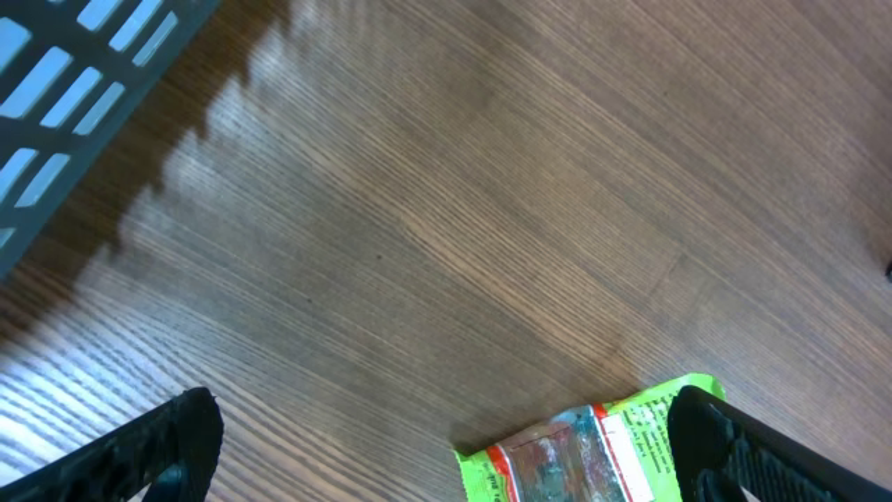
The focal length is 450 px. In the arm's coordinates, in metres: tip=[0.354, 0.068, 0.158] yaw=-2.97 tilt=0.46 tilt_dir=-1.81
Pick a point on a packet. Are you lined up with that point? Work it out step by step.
Packet: pixel (593, 455)
Where the gripper would land: (387, 300)
Offset right in the picture ≈ 0.121 m
Offset up in the picture ≈ -0.093 m
Picture right, in the arm's axes = (cos(yaw), sin(yaw)) = (cos(-2.97), sin(-2.97)) = (-0.985, -0.171)
Picture up, in the arm's axes = (-sin(yaw), cos(yaw)) = (0.171, -0.985)
Move = offset right × picture right + offset up × picture up = 0.121 × (-0.985, -0.171) + (-0.093) × (0.171, -0.985) = (-0.135, 0.071) m
Goal = tip + move = (0.354, 0.068) + (-0.135, 0.071) = (0.219, 0.139) m
Length of the move = √((-0.135)² + 0.071²) = 0.153 m
Lined up (within 0.02 m)? 0.153 ≥ 0.02, so no
